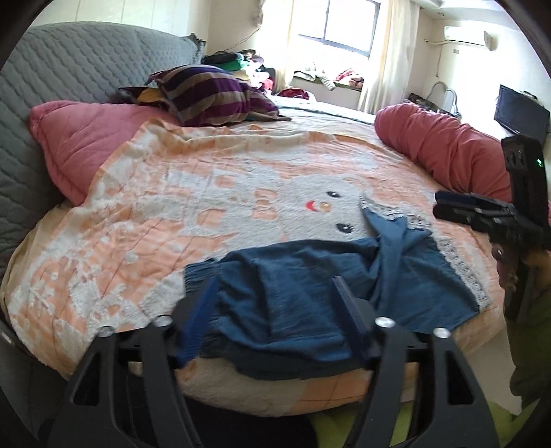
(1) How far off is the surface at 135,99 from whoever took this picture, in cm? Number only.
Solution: 56.5
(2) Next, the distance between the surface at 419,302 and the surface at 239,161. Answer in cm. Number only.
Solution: 51.5
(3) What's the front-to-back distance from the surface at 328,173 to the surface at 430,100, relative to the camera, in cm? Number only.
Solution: 164.3
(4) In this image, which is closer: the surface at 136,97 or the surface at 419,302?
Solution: surface at 419,302
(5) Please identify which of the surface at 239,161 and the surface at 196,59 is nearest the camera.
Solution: surface at 239,161
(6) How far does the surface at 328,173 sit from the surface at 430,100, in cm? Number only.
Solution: 339.7
